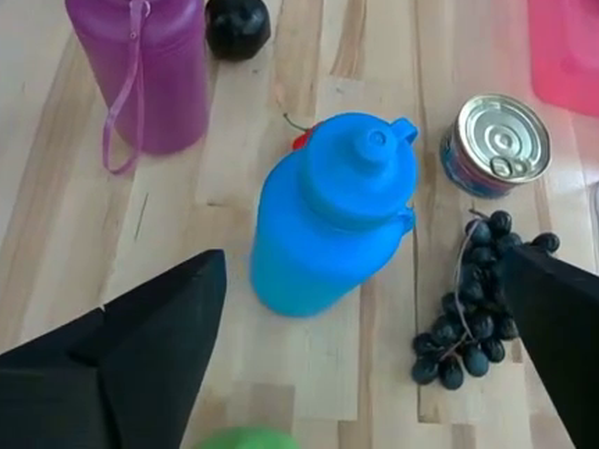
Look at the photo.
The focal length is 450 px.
> how much to nudge the hand left or right for the dark fruit seen at (450, 370)
I need it in cm.
Best guess: 7 centimetres right.
> how much to nudge the hand left or right for the tuna can
I need it in cm.
Best guess: 13 centimetres right.
> Tell the distance of the fingers tips to the blue bottle. I need it in cm.
Close to 7 centimetres.
> Operator here: in the gripper camera, should I jog up or down to aim at the dark fruit seen at (450, 370)?
Shift down.
> Say the depth of the tuna can. I need it in cm.
I'd estimate 38 centimetres.
